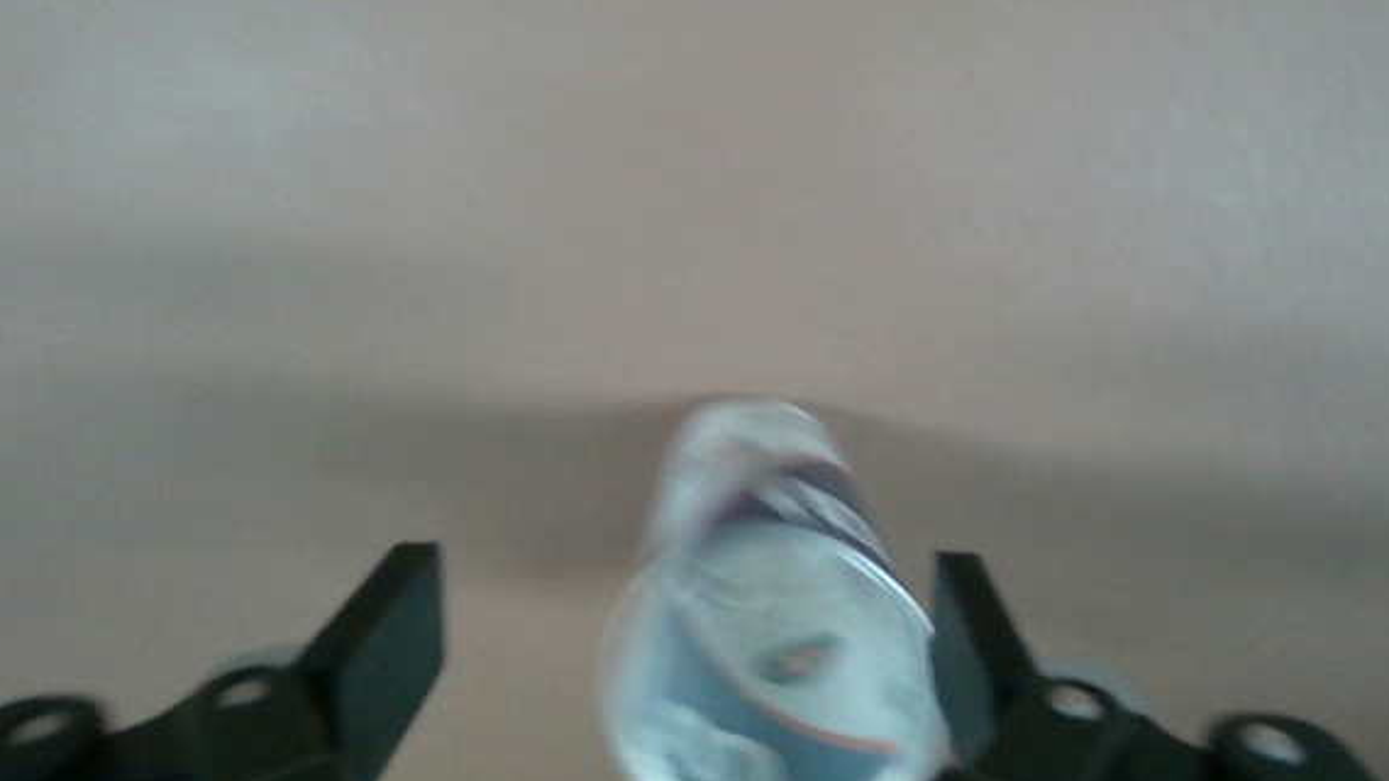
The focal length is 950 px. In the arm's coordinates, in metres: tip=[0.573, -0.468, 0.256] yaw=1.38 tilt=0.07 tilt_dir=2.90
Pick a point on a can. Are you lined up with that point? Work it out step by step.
Can: pixel (779, 660)
Spot straight below the gripper: (723, 389)
Offset right in the picture ≈ 0.018 m
Offset up in the picture ≈ -0.034 m
Picture right, in the arm's axes = (cos(yaw), sin(yaw)) = (cos(1.38), sin(1.38)) = (0.190, 0.982)
Picture up, in the arm's axes = (-sin(yaw), cos(yaw)) = (-0.982, 0.190)
Move = offset right × picture right + offset up × picture up = 0.018 × (0.190, 0.982) + (-0.034) × (-0.982, 0.190) = (0.037, 0.011) m
Goal = tip + move = (0.573, -0.468) + (0.037, 0.011) = (0.610, -0.457) m
Length of the move = √(0.037² + 0.011²) = 0.039 m
Lined up (within 0.02 m)? 0.039 ≥ 0.02, so no
